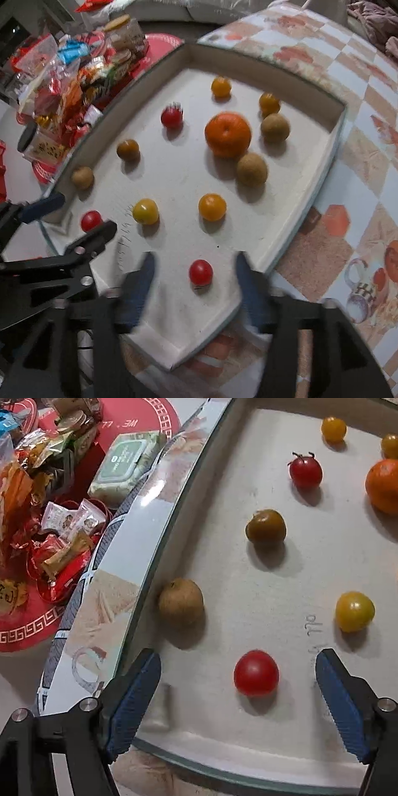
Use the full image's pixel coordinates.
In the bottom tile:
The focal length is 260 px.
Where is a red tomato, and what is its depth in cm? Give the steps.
Pixel: (256, 673)
Endpoints: (233, 674), (279, 674)
Apparent size = 279 - 233 = 46 px
Physical size: about 2.2 cm
Distance = focal length * physical size / apparent size = 260 * 2.2 / 46 = 12.4 cm
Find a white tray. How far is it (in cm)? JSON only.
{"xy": [319, 557], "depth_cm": 15.1}
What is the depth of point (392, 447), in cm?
16.5
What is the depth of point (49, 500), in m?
0.345
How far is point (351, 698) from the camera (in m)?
0.077
